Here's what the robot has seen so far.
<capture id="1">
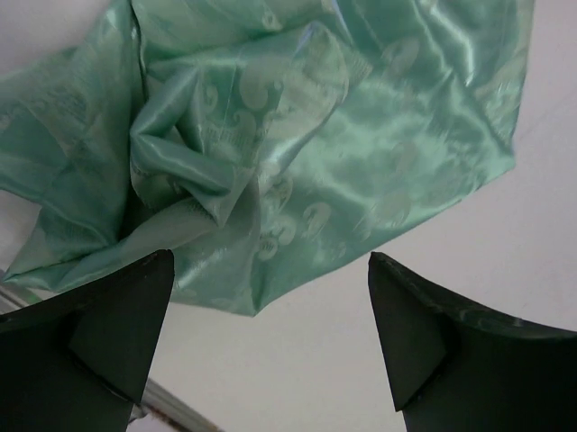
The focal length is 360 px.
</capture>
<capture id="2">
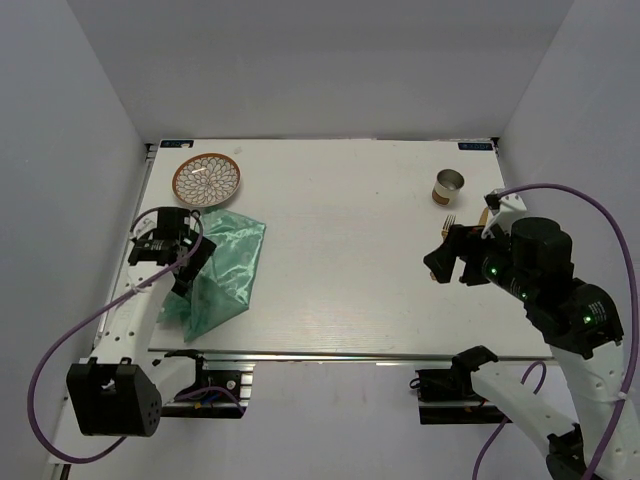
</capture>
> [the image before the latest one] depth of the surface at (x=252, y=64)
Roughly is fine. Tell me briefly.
About 191 millimeters.
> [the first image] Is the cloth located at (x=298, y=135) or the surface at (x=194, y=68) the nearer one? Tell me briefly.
The closer one is the surface at (x=194, y=68).
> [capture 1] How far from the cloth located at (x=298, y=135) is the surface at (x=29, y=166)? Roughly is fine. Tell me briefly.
They're about 151 millimeters apart.
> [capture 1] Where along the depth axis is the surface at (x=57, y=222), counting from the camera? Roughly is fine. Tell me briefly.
201 millimeters.
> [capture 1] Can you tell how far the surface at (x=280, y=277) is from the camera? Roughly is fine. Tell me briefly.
About 285 millimeters.
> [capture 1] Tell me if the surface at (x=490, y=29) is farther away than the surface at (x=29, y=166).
Yes
